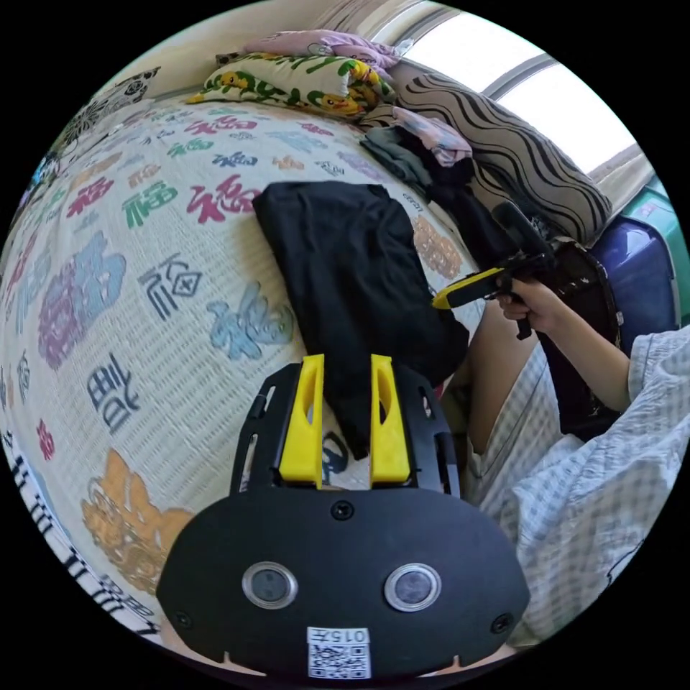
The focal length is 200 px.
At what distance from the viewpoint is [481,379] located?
32.8 centimetres

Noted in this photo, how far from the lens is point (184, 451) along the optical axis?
0.128 metres

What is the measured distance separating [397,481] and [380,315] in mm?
180

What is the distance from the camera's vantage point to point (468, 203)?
41.9 cm

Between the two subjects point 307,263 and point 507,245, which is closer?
point 307,263

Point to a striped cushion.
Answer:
(503, 150)

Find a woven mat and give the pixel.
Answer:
(129, 287)

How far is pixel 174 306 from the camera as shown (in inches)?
5.97

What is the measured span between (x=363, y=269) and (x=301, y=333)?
10.3 centimetres

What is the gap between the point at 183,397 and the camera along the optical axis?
0.460ft

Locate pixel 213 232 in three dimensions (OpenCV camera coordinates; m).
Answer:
(-0.162, -0.144, 0.186)

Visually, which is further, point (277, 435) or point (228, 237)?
point (228, 237)

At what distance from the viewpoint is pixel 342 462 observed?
0.185 metres

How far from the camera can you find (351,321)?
21.2 cm

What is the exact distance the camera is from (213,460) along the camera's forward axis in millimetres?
138

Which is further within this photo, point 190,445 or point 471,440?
point 471,440

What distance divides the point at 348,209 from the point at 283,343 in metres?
0.205

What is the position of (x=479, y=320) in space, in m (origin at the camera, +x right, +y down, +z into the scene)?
(0.269, -0.065, 0.358)

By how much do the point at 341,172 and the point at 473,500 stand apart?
684 millimetres
